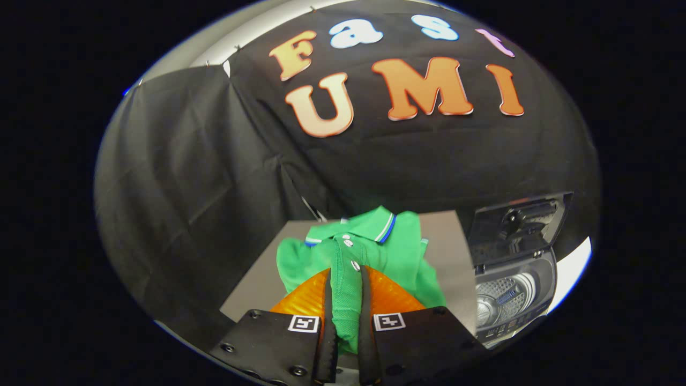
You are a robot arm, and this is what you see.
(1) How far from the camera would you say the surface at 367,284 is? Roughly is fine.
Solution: 107 mm
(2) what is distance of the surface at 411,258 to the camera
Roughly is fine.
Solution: 235 mm
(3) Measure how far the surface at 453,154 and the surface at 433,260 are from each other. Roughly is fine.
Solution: 659 mm
